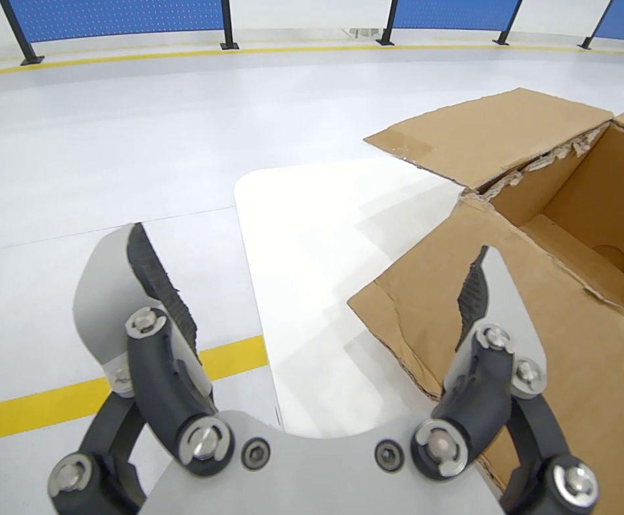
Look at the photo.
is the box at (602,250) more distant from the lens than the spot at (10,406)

No.

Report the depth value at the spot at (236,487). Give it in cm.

About 7.2 cm.

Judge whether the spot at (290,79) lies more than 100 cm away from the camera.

Yes.

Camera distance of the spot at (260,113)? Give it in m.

About 1.803 m.

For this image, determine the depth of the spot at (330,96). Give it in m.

About 2.004 m.

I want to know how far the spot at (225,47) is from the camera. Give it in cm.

About 237.1 cm.

